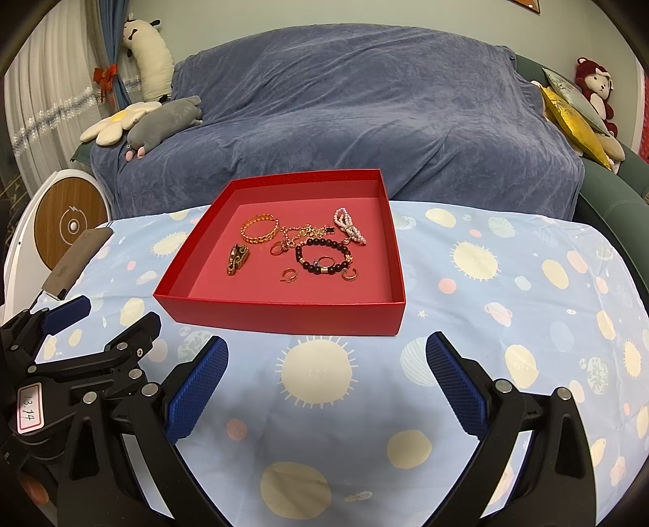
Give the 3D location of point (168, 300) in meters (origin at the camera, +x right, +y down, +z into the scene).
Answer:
(-0.152, 0.036, 0.208)

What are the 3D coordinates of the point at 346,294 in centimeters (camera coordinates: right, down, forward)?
(2.2, 3.2, 25.3)

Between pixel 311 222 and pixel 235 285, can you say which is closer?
pixel 235 285

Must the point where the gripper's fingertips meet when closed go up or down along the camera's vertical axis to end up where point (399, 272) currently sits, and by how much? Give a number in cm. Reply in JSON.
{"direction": "up", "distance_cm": 2.9}

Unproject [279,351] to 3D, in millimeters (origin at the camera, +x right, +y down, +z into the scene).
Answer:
(-41, 80, 214)

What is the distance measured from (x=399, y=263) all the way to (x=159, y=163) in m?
1.030

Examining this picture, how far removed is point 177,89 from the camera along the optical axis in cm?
107.8

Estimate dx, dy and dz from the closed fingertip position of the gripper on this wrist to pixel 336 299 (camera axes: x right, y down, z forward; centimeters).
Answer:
(1.0, 0.0, 12.1)

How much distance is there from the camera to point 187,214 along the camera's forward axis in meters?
0.400

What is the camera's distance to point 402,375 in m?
0.188

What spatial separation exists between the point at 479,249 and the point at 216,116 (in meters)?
1.304

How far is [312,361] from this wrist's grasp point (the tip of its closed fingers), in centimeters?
9.1

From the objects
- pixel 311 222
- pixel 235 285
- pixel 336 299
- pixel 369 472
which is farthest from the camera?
pixel 311 222

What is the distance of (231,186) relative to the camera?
374mm

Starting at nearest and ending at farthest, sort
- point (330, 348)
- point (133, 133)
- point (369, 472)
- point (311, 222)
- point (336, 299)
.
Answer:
point (369, 472) → point (330, 348) → point (336, 299) → point (311, 222) → point (133, 133)

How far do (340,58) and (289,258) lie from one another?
1088mm

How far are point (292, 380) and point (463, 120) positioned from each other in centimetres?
99.4

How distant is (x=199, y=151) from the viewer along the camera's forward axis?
2.538 feet

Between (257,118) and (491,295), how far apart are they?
107.8 cm

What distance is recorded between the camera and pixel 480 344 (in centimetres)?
19.3

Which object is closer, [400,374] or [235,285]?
[400,374]

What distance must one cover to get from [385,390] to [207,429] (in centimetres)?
15.6

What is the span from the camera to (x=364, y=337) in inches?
8.56

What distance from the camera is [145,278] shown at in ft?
0.965

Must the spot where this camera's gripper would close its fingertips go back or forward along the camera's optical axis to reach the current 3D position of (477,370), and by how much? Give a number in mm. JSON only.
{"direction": "back", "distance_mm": 58}

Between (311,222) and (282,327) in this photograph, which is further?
(311,222)

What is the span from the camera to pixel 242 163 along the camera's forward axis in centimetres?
76.8
